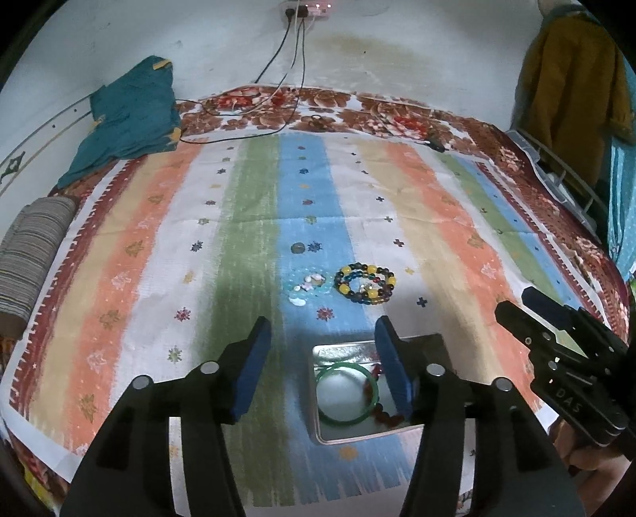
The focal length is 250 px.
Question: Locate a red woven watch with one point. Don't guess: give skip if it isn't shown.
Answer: skip

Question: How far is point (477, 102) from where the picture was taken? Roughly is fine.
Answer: 33 inches

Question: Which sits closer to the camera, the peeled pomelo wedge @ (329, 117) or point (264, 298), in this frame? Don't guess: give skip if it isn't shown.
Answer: skip

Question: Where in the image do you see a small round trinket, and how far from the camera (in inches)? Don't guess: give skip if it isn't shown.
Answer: (297, 248), 15 inches

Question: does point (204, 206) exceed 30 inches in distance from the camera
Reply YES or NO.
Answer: NO

